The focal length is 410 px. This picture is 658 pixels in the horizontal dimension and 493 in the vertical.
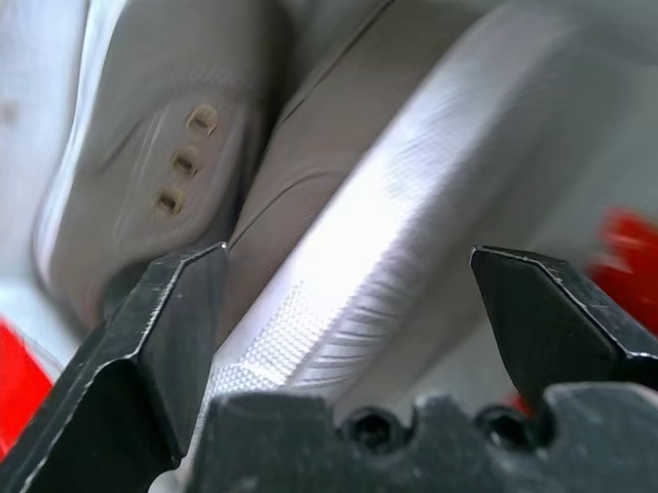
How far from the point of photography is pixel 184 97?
0.377 feet

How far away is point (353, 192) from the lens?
0.105 metres

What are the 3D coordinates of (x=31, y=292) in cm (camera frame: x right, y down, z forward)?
(-9.6, 1.6, 13.2)

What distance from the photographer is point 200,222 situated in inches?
4.73

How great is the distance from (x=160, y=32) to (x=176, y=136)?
1.16 inches

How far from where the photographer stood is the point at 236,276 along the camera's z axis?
0.362 feet

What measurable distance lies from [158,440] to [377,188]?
2.84 inches

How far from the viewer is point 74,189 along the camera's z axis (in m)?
0.121

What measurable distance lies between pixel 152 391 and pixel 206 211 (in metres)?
0.068

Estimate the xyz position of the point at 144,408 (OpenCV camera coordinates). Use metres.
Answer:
(-0.027, 0.025, 0.061)

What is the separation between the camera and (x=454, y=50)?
0.326ft

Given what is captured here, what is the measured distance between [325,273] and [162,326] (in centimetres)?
4.4

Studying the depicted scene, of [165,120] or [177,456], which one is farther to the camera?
[165,120]

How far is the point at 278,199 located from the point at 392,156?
32 millimetres

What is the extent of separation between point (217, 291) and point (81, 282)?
5.8 centimetres

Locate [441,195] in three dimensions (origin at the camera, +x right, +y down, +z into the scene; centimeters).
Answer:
(3.0, -1.2, 10.2)

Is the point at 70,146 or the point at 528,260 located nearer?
the point at 528,260

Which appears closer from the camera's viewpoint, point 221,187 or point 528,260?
point 528,260

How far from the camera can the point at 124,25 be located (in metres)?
0.112

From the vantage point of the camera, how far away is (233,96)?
0.118 metres

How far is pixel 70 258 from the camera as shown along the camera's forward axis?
12.4 cm
